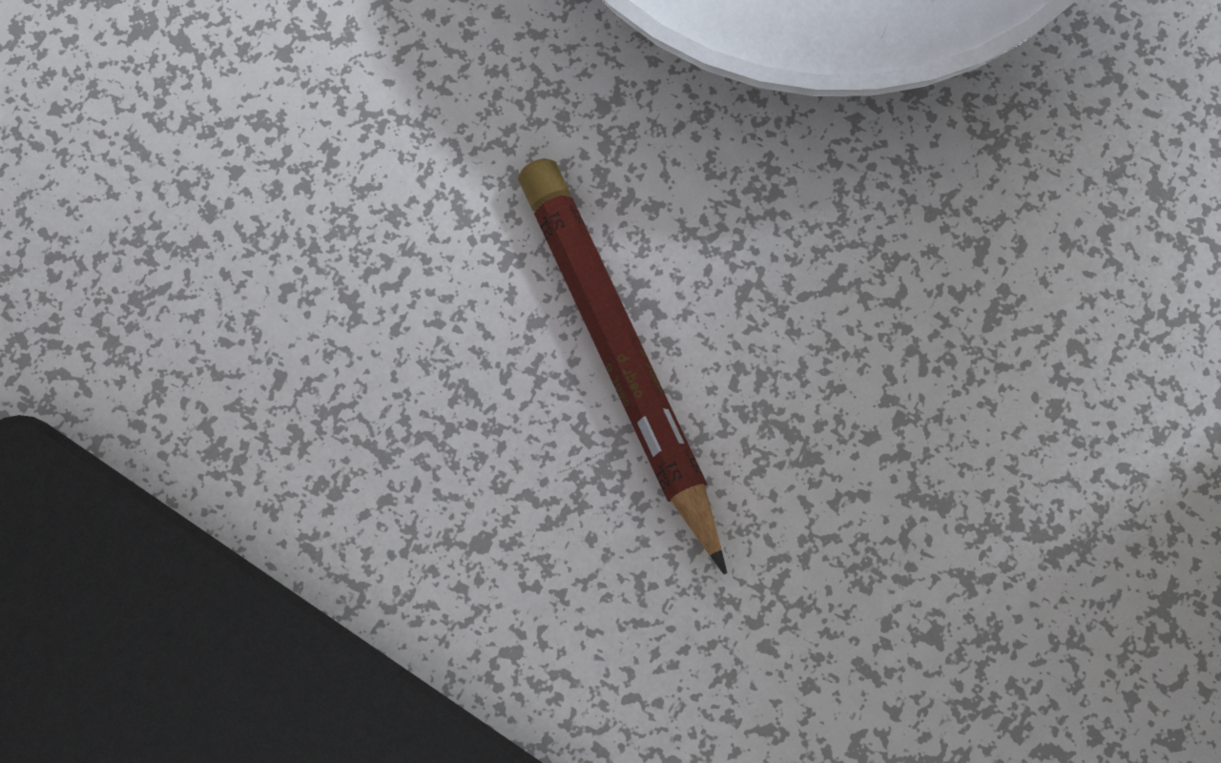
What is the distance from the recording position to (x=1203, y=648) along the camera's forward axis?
380 mm

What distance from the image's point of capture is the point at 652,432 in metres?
0.385

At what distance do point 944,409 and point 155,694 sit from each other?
15.0 cm

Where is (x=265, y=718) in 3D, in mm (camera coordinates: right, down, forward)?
(-59, 58, 365)

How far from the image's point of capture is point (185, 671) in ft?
1.207

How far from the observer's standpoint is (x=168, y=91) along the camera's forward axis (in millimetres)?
413

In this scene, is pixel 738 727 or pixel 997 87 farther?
pixel 997 87

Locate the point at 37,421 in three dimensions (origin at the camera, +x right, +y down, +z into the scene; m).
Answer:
(-0.102, 0.007, 0.383)

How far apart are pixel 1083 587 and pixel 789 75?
0.106 metres

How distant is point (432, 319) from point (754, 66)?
0.076 m

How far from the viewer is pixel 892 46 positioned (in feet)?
1.327

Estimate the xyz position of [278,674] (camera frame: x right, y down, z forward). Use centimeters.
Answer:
(-5.7, 5.0, 36.8)

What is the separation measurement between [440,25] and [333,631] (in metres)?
0.123

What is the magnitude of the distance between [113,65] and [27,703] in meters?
0.126

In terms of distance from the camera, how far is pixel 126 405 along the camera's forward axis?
394 millimetres

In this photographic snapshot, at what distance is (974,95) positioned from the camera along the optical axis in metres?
0.412

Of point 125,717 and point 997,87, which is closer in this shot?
point 125,717

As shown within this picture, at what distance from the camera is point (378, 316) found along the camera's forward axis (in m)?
0.399

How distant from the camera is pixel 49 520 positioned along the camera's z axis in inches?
14.80

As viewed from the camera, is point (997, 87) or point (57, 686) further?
point (997, 87)

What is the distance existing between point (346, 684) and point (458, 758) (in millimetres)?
23
